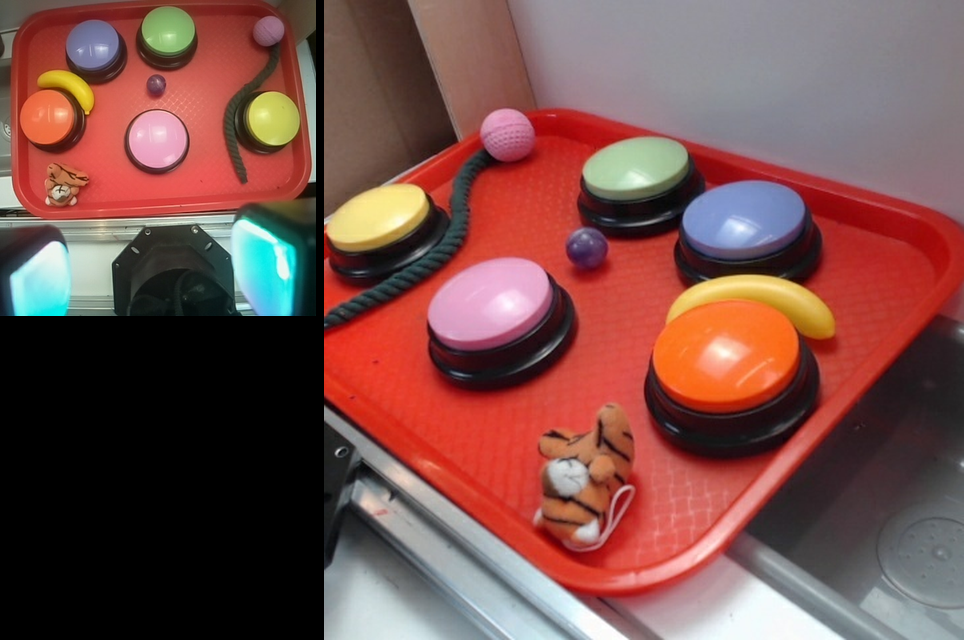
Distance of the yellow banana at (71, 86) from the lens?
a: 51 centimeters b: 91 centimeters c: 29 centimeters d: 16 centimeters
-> c
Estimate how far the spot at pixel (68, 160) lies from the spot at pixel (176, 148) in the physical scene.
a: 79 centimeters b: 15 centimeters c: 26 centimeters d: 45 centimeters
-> b
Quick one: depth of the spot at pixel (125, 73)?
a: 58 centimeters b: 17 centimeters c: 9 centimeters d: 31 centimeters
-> d
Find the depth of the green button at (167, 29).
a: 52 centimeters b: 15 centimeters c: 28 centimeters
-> c
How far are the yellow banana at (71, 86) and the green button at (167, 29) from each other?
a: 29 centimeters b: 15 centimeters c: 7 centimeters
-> b
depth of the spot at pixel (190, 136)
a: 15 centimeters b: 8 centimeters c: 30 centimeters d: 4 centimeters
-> c
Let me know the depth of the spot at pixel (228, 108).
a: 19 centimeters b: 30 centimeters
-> b
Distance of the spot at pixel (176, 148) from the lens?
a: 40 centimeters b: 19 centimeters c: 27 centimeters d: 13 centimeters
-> c
